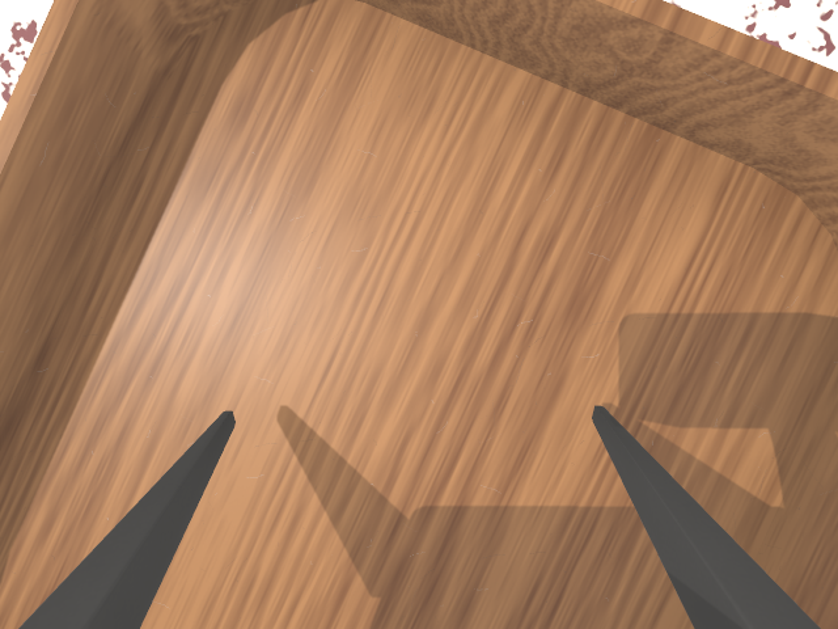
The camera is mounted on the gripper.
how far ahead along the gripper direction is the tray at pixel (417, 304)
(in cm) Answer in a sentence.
The fingertips would come level with the tray after a forward move of 2.7 cm.

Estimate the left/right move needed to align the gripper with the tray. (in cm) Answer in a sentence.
To be in line with the tray, the fingertips should slide 0.1 cm to the right.

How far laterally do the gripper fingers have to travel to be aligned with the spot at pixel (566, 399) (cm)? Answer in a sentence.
The lateral offset of the spot at pixel (566, 399) from the gripper fingertips is 4.9 cm to the right.

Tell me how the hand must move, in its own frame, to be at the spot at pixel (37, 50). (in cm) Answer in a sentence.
Reaching the spot at pixel (37, 50) means the fingers travel 9.5 cm to the left, 9.3 cm up and 3.2 cm forward.

